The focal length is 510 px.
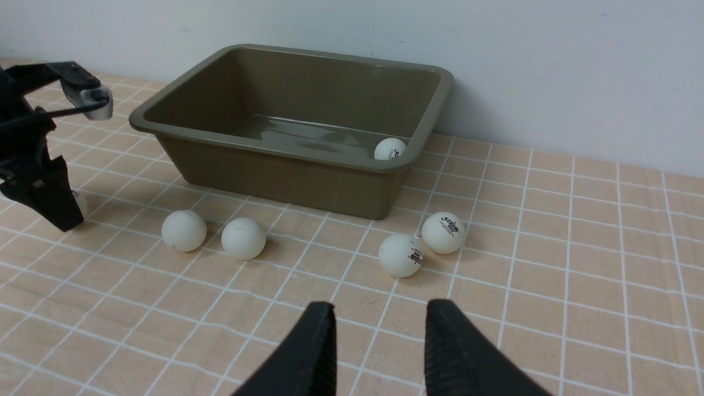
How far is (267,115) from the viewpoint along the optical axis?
2.342 feet

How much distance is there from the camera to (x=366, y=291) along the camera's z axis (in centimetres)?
45.0

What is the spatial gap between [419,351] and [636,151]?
376 millimetres

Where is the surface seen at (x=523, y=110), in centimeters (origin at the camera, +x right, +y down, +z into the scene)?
(20.7, -10.5, 60.9)

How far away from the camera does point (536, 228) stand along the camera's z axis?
20.08 inches

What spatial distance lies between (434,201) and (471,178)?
0.209 feet

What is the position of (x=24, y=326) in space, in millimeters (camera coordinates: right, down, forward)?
(-281, 110, 441)

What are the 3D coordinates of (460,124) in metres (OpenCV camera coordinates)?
(0.140, -0.095, 0.653)

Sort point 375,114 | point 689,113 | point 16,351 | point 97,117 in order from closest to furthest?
point 16,351, point 97,117, point 689,113, point 375,114

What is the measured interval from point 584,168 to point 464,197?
0.156m

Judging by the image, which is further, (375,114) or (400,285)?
(375,114)

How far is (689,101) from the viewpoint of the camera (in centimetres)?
53.0

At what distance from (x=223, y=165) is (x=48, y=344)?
22.3 cm

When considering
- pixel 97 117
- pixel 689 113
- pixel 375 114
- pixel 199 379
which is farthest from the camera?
pixel 375 114

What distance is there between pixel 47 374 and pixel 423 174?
410 mm

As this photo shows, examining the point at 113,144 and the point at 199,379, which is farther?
the point at 113,144

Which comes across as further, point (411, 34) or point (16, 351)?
point (411, 34)

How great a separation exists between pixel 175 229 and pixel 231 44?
347mm

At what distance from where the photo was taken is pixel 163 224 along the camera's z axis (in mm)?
494

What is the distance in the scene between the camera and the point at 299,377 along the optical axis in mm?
82

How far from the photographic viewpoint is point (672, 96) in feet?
1.750

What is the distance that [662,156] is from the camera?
1.886 ft

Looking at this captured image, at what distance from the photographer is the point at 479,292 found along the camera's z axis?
17.50 inches
